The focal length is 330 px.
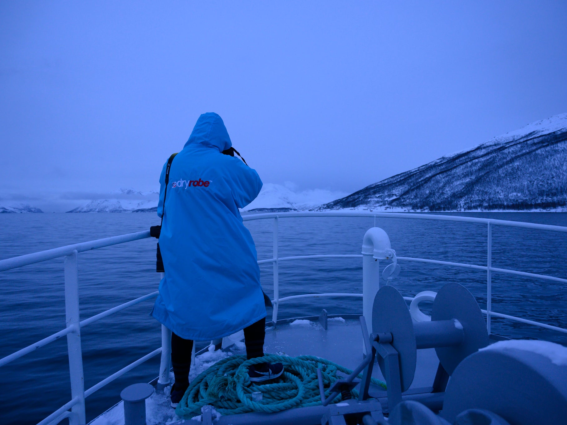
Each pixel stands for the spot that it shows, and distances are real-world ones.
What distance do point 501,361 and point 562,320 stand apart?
10.3 meters

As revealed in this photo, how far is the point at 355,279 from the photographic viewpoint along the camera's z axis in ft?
30.9

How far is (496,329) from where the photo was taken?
603cm

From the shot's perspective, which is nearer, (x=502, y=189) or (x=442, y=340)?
(x=442, y=340)

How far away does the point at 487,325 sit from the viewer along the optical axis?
2.63m

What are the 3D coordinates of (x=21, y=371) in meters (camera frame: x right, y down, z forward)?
(-3.11, 1.89, 4.07)

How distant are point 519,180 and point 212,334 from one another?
93.7 metres

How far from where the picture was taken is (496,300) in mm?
9177

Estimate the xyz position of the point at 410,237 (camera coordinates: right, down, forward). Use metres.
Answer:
(9.17, 1.80, 23.87)

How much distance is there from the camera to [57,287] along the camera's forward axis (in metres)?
8.11

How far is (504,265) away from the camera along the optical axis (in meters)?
14.9

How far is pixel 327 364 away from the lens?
189cm

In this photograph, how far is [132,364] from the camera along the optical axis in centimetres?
187

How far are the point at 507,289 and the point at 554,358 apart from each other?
40.1 feet

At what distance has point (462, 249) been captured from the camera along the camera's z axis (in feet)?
60.3

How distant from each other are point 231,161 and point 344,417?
1.16 meters

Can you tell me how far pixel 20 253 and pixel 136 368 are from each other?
12.1 meters

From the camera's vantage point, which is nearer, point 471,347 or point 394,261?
point 471,347

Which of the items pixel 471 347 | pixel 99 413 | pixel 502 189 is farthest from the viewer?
pixel 502 189

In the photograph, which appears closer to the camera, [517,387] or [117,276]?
[517,387]

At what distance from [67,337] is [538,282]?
14.7 meters

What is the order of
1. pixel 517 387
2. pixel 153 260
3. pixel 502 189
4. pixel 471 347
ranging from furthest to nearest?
1. pixel 502 189
2. pixel 153 260
3. pixel 471 347
4. pixel 517 387

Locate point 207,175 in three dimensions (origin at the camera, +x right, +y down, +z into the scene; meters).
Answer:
(-0.34, -0.16, 1.50)
